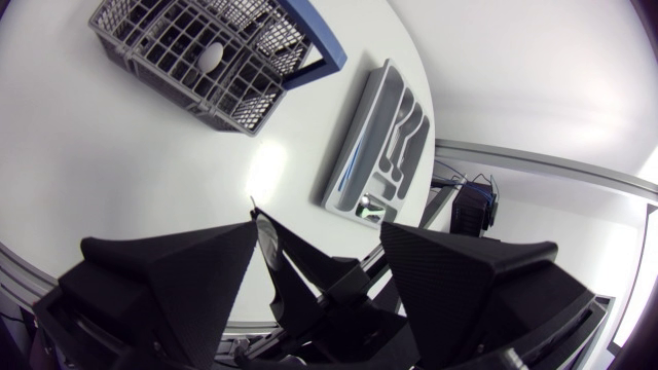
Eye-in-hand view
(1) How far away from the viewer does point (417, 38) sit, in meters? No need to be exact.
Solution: 0.64 m.
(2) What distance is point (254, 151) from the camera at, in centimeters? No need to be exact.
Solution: 36 cm.
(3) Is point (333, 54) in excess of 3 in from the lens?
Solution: Yes.
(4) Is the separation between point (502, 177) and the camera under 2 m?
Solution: Yes.
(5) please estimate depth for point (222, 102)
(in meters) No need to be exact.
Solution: 0.20 m.
